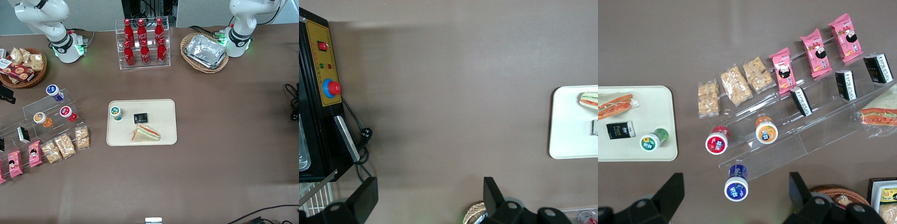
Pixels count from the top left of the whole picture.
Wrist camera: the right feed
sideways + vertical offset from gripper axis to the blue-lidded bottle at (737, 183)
20 mm left, then 139 mm down.
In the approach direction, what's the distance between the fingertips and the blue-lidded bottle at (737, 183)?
234 mm.
